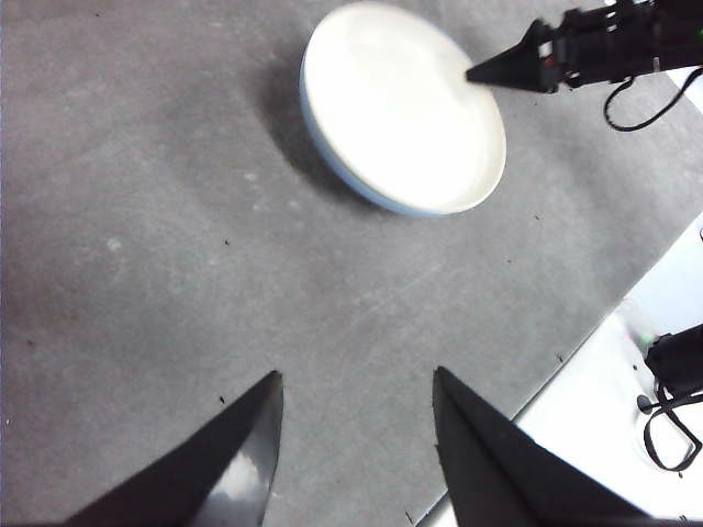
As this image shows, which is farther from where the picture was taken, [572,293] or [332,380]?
[572,293]

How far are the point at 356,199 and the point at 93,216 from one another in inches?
8.57

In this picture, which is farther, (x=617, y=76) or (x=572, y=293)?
(x=572, y=293)

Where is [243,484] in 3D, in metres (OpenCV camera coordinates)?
(-0.021, 0.040, 0.092)

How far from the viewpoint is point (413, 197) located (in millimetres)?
446

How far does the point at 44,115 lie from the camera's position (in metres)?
0.382

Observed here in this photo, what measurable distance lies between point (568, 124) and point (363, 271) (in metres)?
0.409

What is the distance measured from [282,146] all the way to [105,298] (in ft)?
0.669

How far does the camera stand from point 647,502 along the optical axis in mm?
454

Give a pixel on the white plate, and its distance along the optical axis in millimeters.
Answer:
[402,105], 484 millimeters

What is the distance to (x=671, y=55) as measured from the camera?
40.6cm

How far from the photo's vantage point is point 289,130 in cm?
47.1

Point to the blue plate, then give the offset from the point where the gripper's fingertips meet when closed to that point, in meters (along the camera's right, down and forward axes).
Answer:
(365, 192), offset (0.004, -0.091, 0.304)

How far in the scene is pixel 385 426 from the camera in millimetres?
386

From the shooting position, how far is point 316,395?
374 mm

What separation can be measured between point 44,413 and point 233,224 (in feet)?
0.599

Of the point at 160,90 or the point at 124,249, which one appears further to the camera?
the point at 160,90

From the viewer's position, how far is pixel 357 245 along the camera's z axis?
447mm

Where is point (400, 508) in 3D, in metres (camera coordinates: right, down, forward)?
(0.029, 0.178, 0.364)
